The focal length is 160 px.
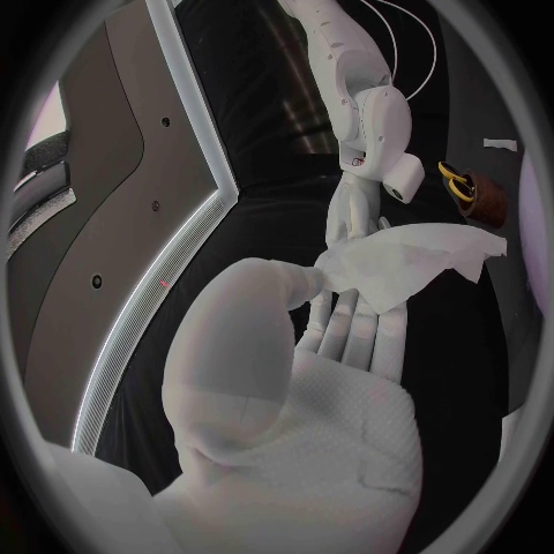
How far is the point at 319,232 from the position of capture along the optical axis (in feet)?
2.893

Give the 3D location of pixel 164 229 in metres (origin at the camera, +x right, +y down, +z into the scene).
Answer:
(-0.881, -0.304, 1.005)

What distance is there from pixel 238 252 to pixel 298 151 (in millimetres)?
756

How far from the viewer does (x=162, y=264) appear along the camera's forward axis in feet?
3.357

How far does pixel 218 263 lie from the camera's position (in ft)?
3.550

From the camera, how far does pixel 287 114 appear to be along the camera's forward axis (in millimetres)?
883

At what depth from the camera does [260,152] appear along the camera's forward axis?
1.171 m

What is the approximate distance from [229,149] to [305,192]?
82.8 cm

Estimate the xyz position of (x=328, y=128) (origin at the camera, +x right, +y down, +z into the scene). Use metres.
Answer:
(0.335, -0.812, 0.853)

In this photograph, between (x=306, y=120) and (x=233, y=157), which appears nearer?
(x=306, y=120)

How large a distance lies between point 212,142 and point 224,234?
2.348ft

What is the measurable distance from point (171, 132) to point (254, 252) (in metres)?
1.056

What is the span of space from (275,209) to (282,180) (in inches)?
10.36

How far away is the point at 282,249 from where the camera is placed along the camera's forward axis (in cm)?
92.5

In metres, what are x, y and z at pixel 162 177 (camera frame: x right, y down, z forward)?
(-0.884, -0.615, 0.906)

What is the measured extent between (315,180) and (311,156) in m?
0.154

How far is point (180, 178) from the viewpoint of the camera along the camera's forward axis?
1023 mm

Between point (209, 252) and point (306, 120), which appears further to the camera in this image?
point (209, 252)

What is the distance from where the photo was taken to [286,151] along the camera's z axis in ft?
3.528

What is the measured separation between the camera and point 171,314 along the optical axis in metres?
0.995
